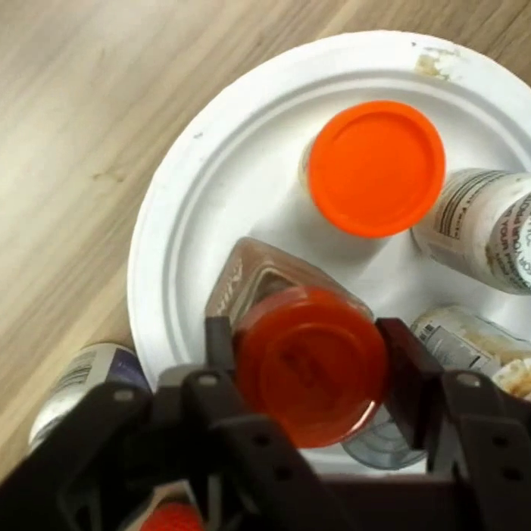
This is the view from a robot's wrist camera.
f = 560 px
Operator: Before I pick it up, is the orange-lidded cup wider than 1 inch? (Y/N)
Robot: Y
Operator: Need to know the nearer one: the orange-lidded cup or the tray.
Robot: the orange-lidded cup
